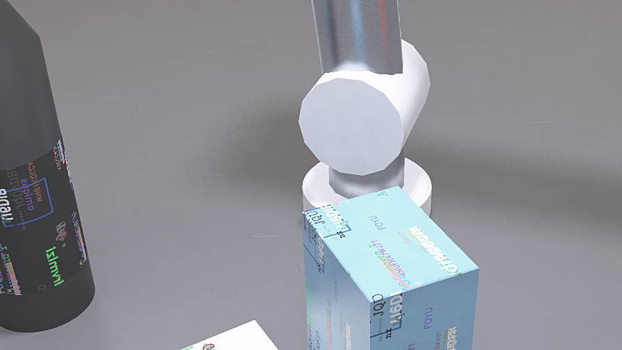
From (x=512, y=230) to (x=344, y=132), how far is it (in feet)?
0.64

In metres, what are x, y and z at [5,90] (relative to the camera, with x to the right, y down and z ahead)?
(-0.212, -0.059, 0.574)

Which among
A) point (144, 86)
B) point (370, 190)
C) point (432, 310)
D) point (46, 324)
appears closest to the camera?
point (432, 310)

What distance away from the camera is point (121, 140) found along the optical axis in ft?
3.12

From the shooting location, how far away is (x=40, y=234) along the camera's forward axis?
2.094 ft

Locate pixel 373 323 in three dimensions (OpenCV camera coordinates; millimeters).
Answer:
(35, 83, 462)

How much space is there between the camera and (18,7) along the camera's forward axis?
1.34 metres

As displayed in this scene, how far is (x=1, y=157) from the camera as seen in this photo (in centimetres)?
59.5

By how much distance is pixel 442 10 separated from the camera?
126.9cm

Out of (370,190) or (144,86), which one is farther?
(144,86)

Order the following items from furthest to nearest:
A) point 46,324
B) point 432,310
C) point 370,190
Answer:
point 370,190 > point 46,324 > point 432,310

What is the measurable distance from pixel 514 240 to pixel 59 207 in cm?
40.4

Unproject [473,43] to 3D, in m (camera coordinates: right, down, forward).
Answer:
(0.227, -0.184, 1.156)

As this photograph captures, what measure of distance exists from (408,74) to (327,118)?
8.4cm

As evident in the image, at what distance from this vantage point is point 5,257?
639mm

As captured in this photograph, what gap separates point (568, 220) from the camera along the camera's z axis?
0.79 metres

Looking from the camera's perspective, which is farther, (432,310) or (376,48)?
(376,48)

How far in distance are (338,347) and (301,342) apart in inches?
5.41

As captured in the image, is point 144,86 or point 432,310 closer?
point 432,310

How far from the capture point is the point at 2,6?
0.57m

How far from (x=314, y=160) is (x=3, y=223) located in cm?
36.8

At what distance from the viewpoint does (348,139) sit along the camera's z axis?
71.7cm

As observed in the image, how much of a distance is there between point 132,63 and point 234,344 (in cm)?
61.8
